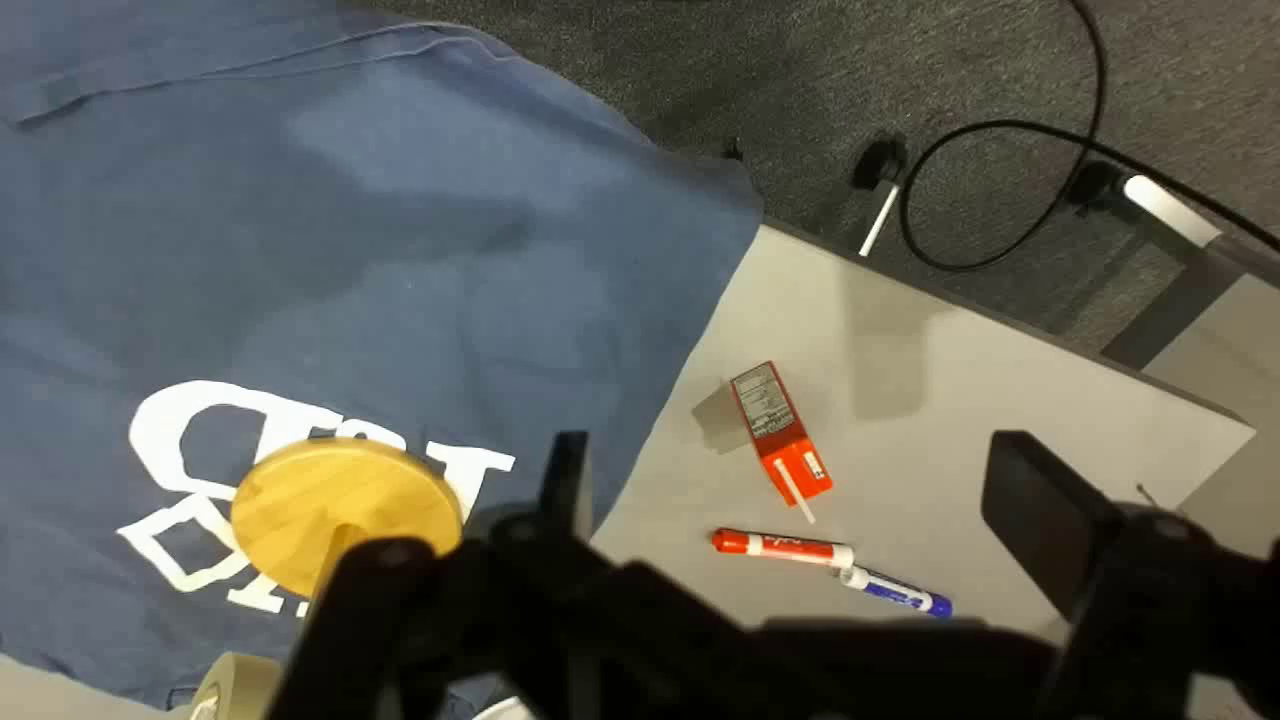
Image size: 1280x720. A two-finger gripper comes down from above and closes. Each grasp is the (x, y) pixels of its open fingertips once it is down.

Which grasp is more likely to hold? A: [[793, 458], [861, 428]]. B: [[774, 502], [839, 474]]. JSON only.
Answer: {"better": "B", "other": "finger_hits_object"}

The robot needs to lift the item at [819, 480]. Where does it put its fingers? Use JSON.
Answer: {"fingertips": [[770, 502], [817, 442]]}

